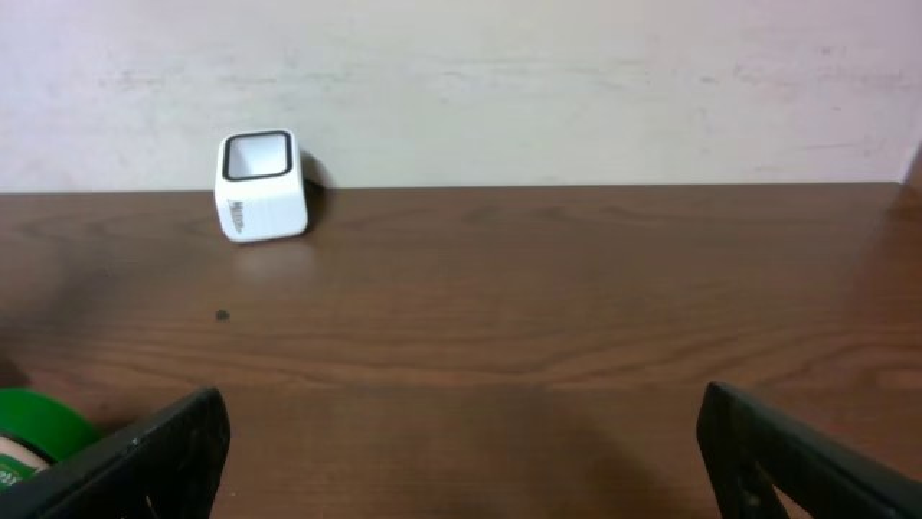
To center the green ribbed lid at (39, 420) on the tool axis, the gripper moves 208 mm left and 98 mm down.
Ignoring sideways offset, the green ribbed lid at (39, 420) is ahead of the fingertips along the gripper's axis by 103 mm.
